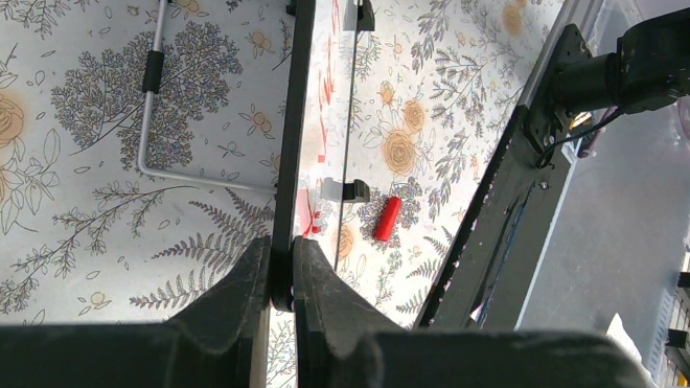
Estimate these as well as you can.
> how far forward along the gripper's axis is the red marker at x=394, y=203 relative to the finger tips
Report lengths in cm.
The red marker at x=394, y=203: 16.5 cm.
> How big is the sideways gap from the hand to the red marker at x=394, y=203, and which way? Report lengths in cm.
Looks like 9.0 cm right.
